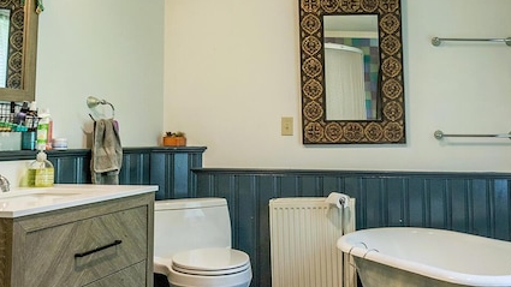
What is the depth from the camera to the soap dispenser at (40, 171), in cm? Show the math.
Opposite edges: (40, 150), (40, 187)
Physical size parallel to the image plane ≈ 16.7 cm
Size in pixels = 187 - 150 = 37 px
Focal length ≈ 450 px
Distance from the camera = focal length · physical size / size in pixels = 450 · 16.7 / 37 = 203.1 cm
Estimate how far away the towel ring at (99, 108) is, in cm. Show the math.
Opposite edges: (87, 108), (115, 108)
Physical size parallel to the image plane ≈ 15.4 cm
Size in pixels = 115 - 87 = 28 px
Distance from the camera = focal length · physical size / size in pixels = 450 · 15.4 / 28 = 247.5 cm
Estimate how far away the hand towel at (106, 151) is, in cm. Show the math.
Opposite edges: (108, 118), (105, 184)
Physical size parallel to the image plane ≈ 35.9 cm
Size in pixels = √((108 - 105)² + (184 - 118)²) = 66 px
Distance from the camera = focal length · physical size / size in pixels = 450 · 35.9 / 66 = 244.8 cm
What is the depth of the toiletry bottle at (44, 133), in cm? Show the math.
Opposite edges: (44, 109), (43, 150)
Physical size parallel to the image plane ≈ 18.9 cm
Size in pixels = √((44 - 43)² + (150 - 109)²) = 41 px
Distance from the camera = focal length · physical size / size in pixels = 450 · 18.9 / 41 = 207.4 cm
